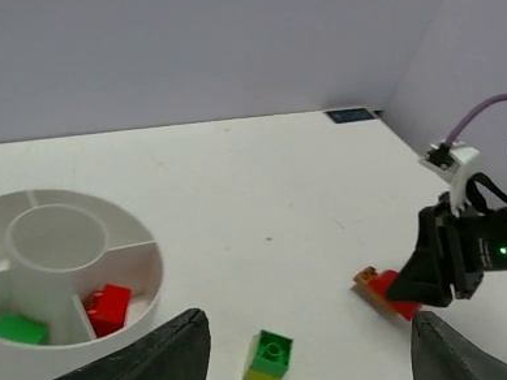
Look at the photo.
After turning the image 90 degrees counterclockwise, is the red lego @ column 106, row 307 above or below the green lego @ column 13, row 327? above
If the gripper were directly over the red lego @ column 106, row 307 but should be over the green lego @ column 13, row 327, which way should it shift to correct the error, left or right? left
